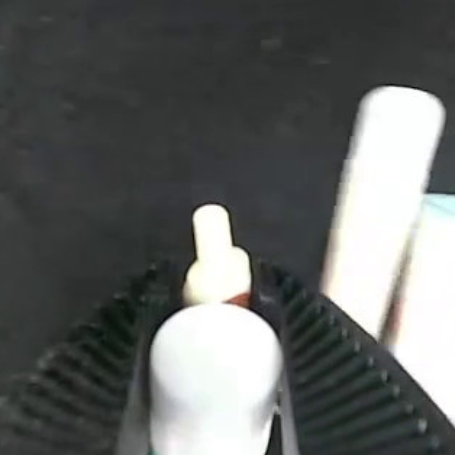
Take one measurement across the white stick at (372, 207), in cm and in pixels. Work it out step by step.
True size ≈ 1.8 cm
Opposite edges: (336, 197), (416, 219)
Apparent size = sqrt((416 - 336)^2 + (219 - 197)^2) = 83 px
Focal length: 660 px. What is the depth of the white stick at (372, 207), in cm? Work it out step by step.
Depth = focal length * true size / apparent size = 660 * 1.8 / 83 = 14.3 cm
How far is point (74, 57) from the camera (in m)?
0.13
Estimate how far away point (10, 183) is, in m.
0.14
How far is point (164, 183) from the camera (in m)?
0.14
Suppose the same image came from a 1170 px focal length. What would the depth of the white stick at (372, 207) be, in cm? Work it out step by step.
Depth = focal length * true size / apparent size = 1170 * 1.8 / 83 = 25.4 cm
